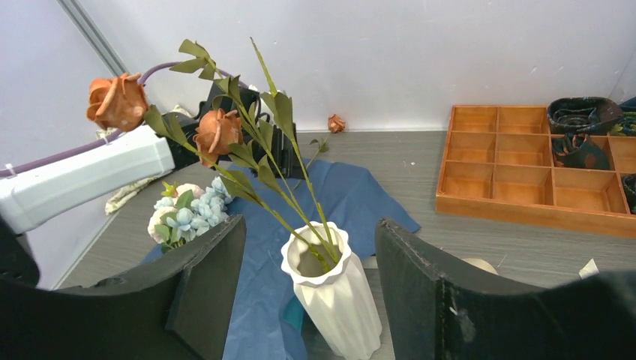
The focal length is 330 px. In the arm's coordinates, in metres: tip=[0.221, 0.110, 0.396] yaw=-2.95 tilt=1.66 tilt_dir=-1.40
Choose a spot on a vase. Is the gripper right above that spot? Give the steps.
Vase: at (334, 295)
Where the gripper would land: below the picture
Gap right in the picture ≈ -0.023 m
Gap up in the picture ≈ 0.054 m
Picture right, in the arm's axes = (cos(yaw), sin(yaw)) = (cos(-2.95), sin(-2.95)) = (-0.982, -0.190)
Picture up, in the arm's axes = (-sin(yaw), cos(yaw)) = (0.190, -0.982)
Move = gap right × picture right + gap up × picture up = -0.023 × (-0.982, -0.190) + 0.054 × (0.190, -0.982) = (0.033, -0.049) m
Target = tip + move = (0.221, 0.110) + (0.033, -0.049) = (0.254, 0.061) m
Length of the move = √(0.033² + (-0.049)²) = 0.059 m
Lined up (within 0.02 m)? 0.059 ≥ 0.02, so no
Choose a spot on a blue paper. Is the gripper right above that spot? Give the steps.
Blue paper: at (265, 322)
Where the gripper would land: below the picture
Gap right in the picture ≈ -0.177 m
Gap up in the picture ≈ 0.120 m
Picture right, in the arm's axes = (cos(yaw), sin(yaw)) = (cos(-2.95), sin(-2.95)) = (-0.982, -0.190)
Picture up, in the arm's axes = (-sin(yaw), cos(yaw)) = (0.190, -0.982)
Move = gap right × picture right + gap up × picture up = -0.177 × (-0.982, -0.190) + 0.120 × (0.190, -0.982) = (0.197, -0.084) m
Target = tip + move = (0.221, 0.110) + (0.197, -0.084) = (0.418, 0.026) m
Length of the move = √(0.197² + (-0.084)²) = 0.214 m
Lined up (within 0.02 m)? 0.214 ≥ 0.02, so no
